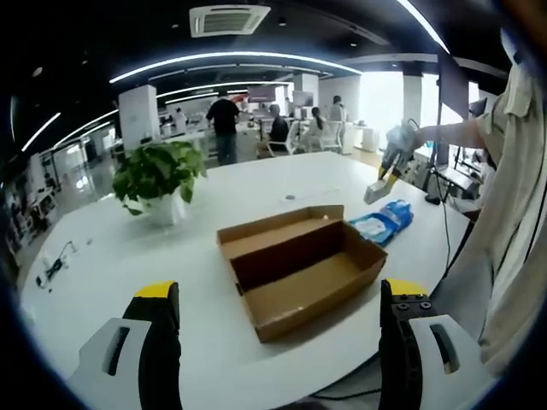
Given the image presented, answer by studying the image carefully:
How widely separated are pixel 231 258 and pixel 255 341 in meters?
0.169

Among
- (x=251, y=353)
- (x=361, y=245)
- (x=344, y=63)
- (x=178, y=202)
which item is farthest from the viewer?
(x=344, y=63)

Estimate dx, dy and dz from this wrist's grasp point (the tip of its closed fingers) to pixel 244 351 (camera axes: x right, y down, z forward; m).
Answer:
(-0.060, 0.211, 0.110)

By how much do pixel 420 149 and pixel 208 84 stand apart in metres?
6.580

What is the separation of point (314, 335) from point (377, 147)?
5402 millimetres

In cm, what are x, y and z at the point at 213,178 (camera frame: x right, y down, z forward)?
(-37.0, -13.4, 94.3)

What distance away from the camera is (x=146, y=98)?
11.064 ft

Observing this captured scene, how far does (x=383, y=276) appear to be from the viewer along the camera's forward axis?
1.199ft

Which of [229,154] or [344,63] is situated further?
[344,63]

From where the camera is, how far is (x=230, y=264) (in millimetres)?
318

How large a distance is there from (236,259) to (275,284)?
111mm

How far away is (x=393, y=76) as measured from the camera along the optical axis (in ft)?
11.453

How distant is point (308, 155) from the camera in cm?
131.5

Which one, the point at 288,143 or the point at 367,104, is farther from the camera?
the point at 367,104

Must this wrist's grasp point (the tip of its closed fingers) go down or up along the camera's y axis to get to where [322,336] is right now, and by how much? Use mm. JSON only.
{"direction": "down", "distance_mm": 194}

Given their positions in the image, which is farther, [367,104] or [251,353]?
[367,104]

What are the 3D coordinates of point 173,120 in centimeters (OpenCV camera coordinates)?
(-355.1, -273.0, 475.9)

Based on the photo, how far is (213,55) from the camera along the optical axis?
290.4cm

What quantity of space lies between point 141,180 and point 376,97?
237.21 inches

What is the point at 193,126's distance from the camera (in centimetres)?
495.8

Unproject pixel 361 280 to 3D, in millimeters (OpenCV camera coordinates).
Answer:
(153, 147, 296)

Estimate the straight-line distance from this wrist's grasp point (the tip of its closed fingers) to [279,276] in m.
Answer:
0.292

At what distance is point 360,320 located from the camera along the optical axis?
0.276 meters

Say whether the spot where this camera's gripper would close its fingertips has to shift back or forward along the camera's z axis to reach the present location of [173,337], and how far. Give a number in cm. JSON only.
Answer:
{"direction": "back", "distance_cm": 7.0}

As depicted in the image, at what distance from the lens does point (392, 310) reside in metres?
0.063

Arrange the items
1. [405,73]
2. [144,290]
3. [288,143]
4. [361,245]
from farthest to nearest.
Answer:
[405,73], [288,143], [361,245], [144,290]

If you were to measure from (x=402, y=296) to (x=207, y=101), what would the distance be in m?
6.990
